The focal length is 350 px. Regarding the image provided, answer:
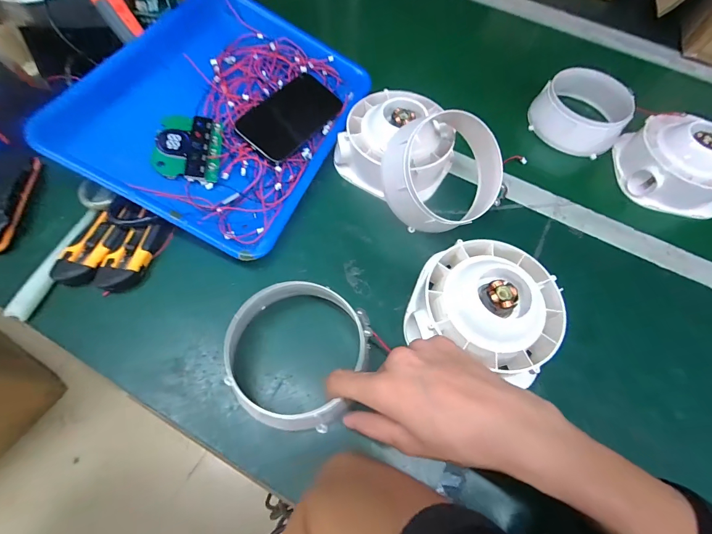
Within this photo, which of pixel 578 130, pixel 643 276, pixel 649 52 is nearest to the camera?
pixel 643 276

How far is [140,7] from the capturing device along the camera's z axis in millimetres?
412

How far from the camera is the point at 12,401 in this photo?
32.59 inches

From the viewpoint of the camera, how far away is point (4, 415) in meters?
0.818

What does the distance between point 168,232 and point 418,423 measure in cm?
32.0

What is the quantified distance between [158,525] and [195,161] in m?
0.991

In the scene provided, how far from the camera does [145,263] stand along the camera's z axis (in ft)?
1.167

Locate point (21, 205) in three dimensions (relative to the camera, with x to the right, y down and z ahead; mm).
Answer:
(-355, -66, 371)

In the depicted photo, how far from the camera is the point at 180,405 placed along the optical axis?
30.9 cm

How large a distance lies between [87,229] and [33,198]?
0.282 ft

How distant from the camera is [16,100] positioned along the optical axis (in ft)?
1.329

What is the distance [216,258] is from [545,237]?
1.234ft

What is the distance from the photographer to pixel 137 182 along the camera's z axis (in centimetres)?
35.2

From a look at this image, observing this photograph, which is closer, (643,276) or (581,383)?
(581,383)

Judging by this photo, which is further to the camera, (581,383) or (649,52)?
(649,52)

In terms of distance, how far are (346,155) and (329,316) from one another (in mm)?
195

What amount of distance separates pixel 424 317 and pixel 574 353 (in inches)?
6.39

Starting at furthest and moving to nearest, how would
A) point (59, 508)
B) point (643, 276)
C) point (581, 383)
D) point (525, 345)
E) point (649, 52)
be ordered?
point (59, 508)
point (649, 52)
point (643, 276)
point (581, 383)
point (525, 345)

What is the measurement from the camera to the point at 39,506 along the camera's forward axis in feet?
2.815

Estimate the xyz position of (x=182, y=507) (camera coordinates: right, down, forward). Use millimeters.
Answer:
(-461, 641, 930)

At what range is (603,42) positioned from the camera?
23.37 inches

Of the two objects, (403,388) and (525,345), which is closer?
(403,388)

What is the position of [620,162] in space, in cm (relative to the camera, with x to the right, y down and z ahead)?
(36.9, -14.6, 48.7)
